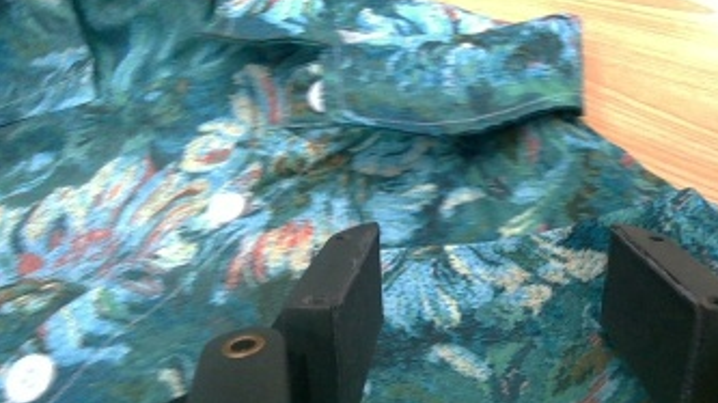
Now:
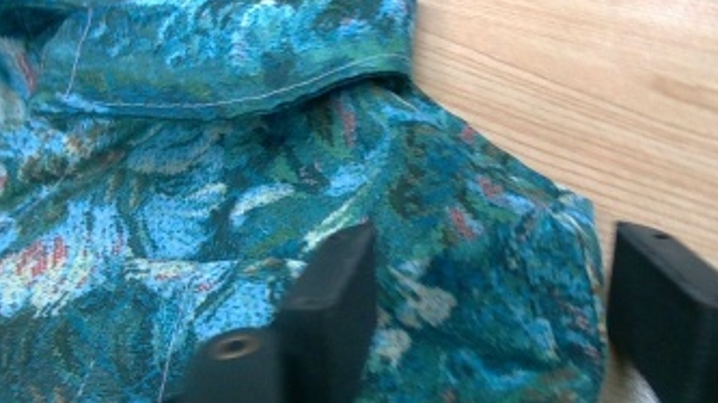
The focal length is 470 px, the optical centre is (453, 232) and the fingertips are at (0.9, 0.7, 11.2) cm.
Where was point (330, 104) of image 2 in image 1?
[516, 131]
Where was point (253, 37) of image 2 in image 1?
[459, 73]
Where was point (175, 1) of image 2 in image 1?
[398, 42]
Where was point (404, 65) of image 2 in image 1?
[581, 102]
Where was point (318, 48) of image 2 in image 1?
[511, 84]
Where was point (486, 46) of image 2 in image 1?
[630, 89]
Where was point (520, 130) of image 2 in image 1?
[664, 160]
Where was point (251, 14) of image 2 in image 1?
[455, 54]
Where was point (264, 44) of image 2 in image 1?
[467, 78]
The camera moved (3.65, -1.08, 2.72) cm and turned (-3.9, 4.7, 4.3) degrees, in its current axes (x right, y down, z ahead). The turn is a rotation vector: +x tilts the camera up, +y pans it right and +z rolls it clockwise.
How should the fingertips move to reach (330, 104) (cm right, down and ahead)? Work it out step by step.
Same point in image 1: (516, 131)
Lens distortion: small
Without the rotation = (516, 131) rotated by (3.9, -4.7, -4.3) degrees = (469, 95)
Shift in x = 469 - 330 = 139 px
Pixels from centre = 469 - 453 = 16 px
Depth = (focal length * move right - pixels from centre * move ahead) / shift = (470 * 3.65 - 16 * 2.72) / 139 = (1715.5 - 43.52) / 139 = 1671.98 / 139 = 12.0 cm
Right of the camera = (x - centre x) * depth / focal length = (330 - 453) * 12.0 / 470 = -3.1 cm
Down from the camera = (y - centre y) * depth / focal length = (104 - 232) * 12.0 / 470 = -3.3 cm
Offset = (right, down, depth) - fingertips = (-3.1, -3.3, 12.0) - (0.9, 0.7, 11.2) = (-4.0, -4.0, 0.8) cm
Is that point where the fingertips would close? no
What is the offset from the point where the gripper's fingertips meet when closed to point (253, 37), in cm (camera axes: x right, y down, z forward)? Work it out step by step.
Same point in image 1: (459, 73)
Lens distortion: small
Without the rotation = (459, 73) rotated by (3.9, -4.7, -4.3) degrees = (407, 37)
Shift in x = 407 - 253 = 154 px
Pixels from centre = 407 - 453 = -46 px
Depth = (focal length * move right - pixels from centre * move ahead) / shift = (470 * 3.65 - (-46) * 2.72) / 154 = (1715.5 - (-125.12)) / 154 = 1840.62 / 154 = 12.0 cm
Right of the camera = (x - centre x) * depth / focal length = (253 - 453) * 12.0 / 470 = -5.1 cm
Down from the camera = (y - centre y) * depth / focal length = (37 - 232) * 12.0 / 470 = -5.0 cm
Offset = (right, down, depth) - fingertips = (-5.1, -5.0, 12.0) - (0.9, 0.7, 11.2) = (-6.0, -5.7, 0.8) cm
Is that point where the fingertips would close? no
